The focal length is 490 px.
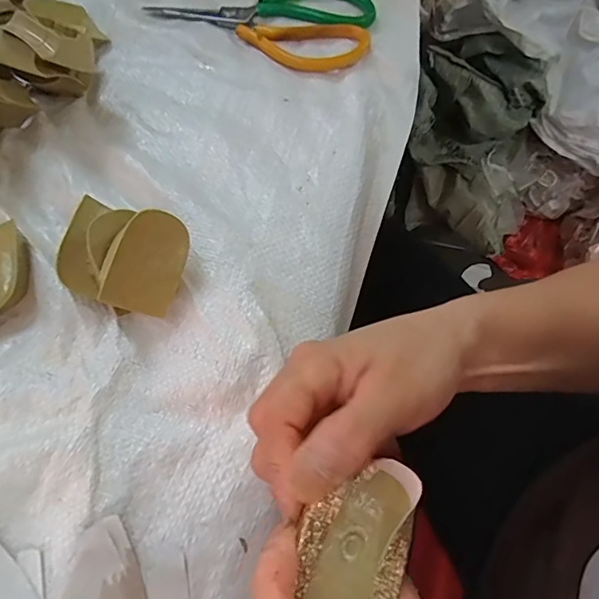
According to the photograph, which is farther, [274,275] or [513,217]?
[513,217]

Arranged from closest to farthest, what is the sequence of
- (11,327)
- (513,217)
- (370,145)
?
(11,327), (370,145), (513,217)

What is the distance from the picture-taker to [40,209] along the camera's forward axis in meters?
0.330

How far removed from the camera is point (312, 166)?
1.149ft

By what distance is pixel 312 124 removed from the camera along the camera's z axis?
0.365 metres

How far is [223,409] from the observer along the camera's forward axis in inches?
10.74

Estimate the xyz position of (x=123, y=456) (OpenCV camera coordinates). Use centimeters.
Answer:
(-9.1, 8.1, 26.0)

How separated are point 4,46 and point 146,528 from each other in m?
0.302

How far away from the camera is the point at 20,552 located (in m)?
0.242

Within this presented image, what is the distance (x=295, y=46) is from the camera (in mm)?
398

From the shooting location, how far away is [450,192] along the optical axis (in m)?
0.937

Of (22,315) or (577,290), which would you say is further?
(22,315)

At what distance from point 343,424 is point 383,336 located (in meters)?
0.049

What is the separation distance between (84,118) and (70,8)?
118mm

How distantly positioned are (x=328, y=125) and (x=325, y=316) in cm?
15.3

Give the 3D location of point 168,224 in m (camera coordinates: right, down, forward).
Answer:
(-0.074, -0.043, 0.278)

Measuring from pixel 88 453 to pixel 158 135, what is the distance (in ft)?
0.726

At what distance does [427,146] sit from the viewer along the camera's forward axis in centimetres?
88.5

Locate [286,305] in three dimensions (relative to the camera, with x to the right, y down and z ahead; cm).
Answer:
(-0.8, 0.3, 30.2)

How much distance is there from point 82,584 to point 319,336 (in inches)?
6.74

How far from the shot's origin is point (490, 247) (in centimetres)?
89.9

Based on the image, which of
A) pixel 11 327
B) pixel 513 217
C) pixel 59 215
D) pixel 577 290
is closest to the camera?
pixel 577 290

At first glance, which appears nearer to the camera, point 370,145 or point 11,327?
point 11,327
